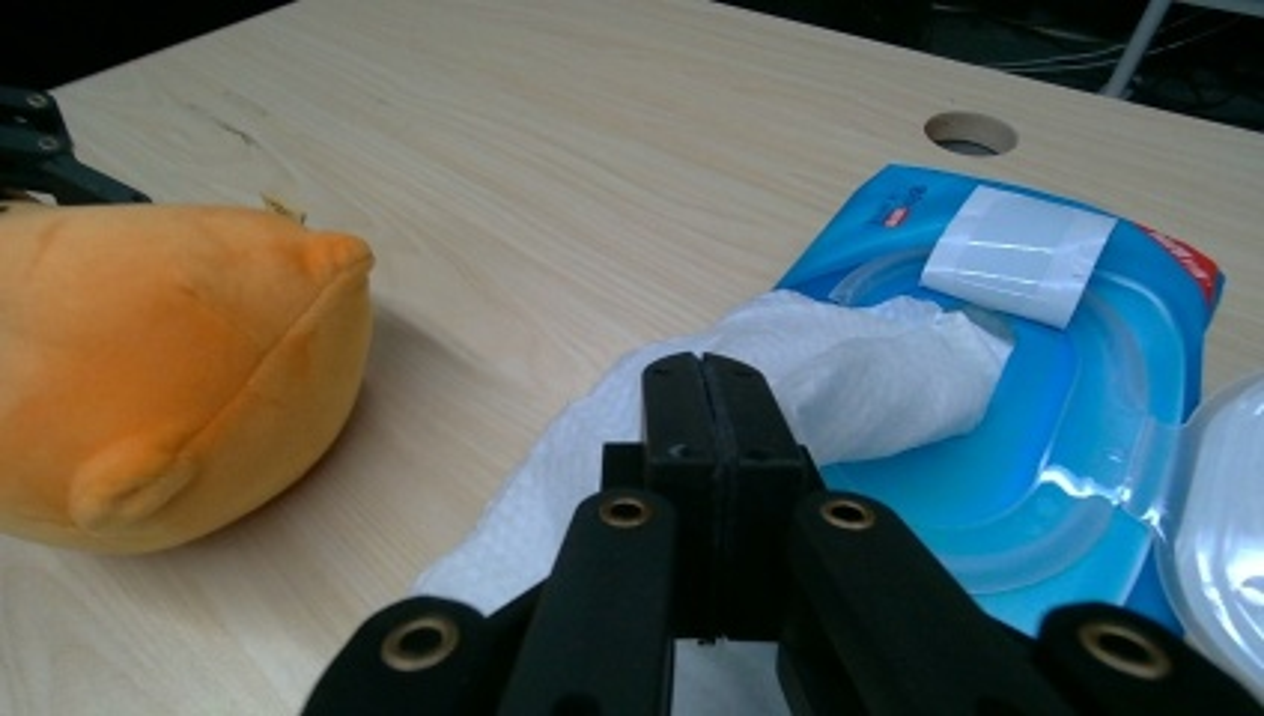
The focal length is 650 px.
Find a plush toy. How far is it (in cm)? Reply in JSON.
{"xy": [186, 314], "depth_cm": 17.5}
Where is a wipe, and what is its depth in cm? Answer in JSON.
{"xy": [883, 371], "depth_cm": 14.5}
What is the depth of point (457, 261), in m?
0.31
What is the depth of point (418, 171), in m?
0.37
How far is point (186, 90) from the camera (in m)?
0.46
